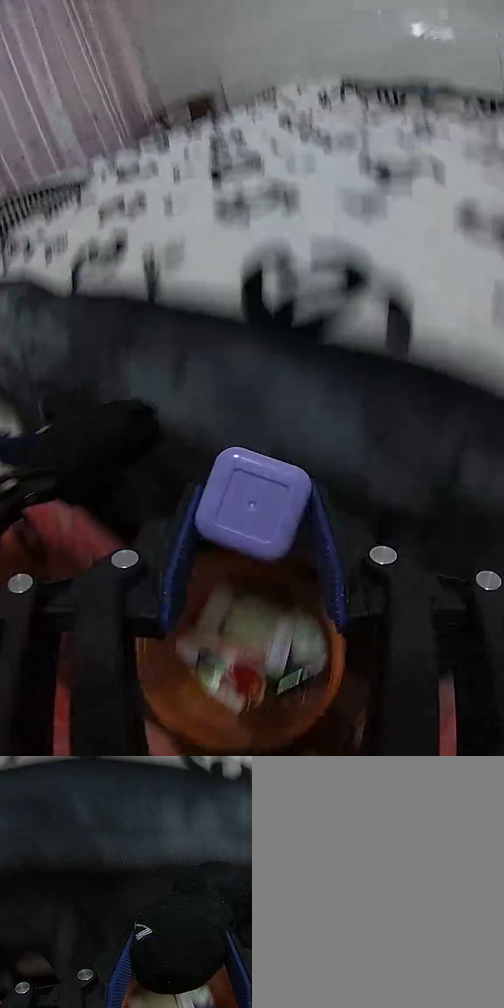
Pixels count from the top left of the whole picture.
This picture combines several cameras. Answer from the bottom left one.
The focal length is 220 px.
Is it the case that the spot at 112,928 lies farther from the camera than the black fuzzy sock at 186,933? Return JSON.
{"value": true}
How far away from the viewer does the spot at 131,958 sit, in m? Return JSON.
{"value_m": 0.092}
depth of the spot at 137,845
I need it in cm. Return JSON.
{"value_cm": 14.5}
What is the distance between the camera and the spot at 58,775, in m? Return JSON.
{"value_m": 0.142}
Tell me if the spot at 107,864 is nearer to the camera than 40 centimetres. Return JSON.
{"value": true}
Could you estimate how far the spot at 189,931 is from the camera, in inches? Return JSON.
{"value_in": 3.7}
